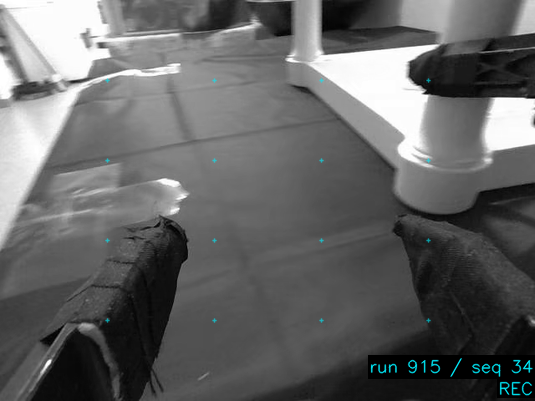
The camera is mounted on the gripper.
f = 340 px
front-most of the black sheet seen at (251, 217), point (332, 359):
point (332, 359)
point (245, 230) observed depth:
9.0 inches
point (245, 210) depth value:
9.7 inches
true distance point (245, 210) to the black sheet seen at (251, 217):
0.4 inches
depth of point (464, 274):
2.8 inches
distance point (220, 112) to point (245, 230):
9.3 inches
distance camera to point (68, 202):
10.6 inches
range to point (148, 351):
3.0 inches
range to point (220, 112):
16.6 inches
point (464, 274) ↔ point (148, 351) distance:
2.8 inches
